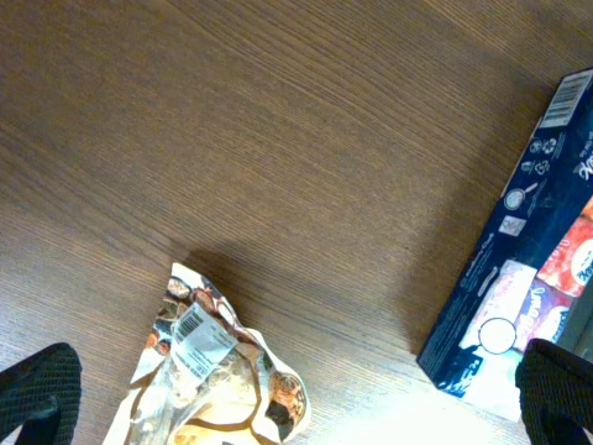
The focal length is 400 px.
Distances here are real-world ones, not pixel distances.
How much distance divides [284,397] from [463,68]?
0.923 ft

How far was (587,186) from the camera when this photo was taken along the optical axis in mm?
270

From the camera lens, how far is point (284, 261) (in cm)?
31.8

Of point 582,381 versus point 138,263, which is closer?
point 582,381

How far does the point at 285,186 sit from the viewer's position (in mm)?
311

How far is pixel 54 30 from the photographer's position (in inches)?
11.12

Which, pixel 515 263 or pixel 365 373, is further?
pixel 365 373

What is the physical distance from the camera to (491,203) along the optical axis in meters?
0.329

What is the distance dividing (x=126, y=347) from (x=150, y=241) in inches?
3.37

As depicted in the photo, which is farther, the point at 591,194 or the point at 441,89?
the point at 441,89

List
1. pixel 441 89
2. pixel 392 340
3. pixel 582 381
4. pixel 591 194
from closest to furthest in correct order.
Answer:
pixel 582 381
pixel 591 194
pixel 441 89
pixel 392 340

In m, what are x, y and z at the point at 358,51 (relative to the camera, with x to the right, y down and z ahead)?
(0.048, -0.130, 0.303)

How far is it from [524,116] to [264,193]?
0.224 m

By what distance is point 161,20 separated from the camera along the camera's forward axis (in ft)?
0.944

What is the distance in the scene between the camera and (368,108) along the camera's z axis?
0.309 meters

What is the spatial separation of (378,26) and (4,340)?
0.365 metres

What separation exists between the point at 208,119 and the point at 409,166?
16.0 centimetres

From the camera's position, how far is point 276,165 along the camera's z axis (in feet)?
1.011

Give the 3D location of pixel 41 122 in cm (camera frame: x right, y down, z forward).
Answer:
(-17.8, -7.0, 28.9)

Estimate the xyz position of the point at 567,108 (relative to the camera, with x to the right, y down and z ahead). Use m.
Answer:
(0.207, -0.087, 0.293)

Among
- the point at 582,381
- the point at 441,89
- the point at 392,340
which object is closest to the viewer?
the point at 582,381

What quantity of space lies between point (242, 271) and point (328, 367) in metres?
0.109

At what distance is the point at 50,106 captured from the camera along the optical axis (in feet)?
0.946
